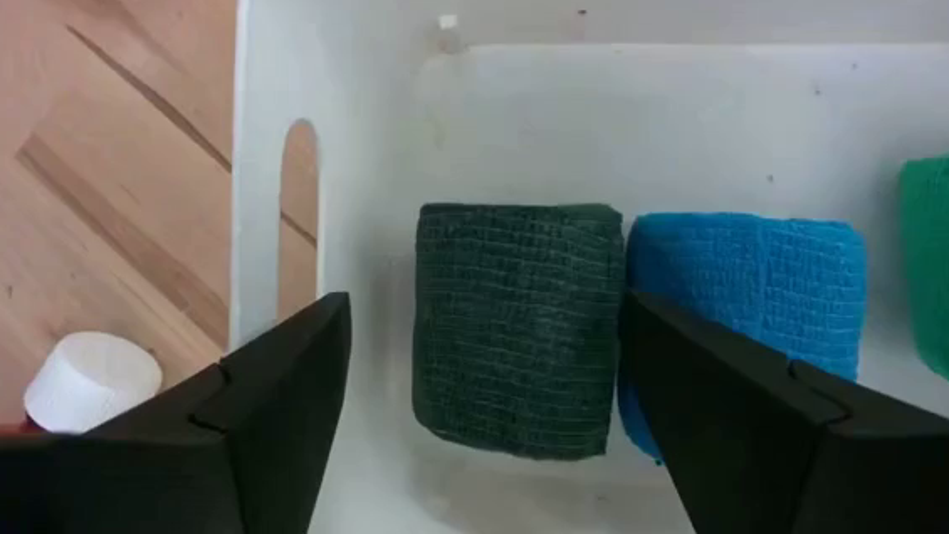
- If this photo were rotated 90 degrees clockwise, would the white cap seen at (101,375) end up above or below the dark green bandage roll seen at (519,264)?
= above
- To slide the dark green bandage roll toward the white cap seen at (101,375), which way do I push it, left or right, from the camera's view?
= left
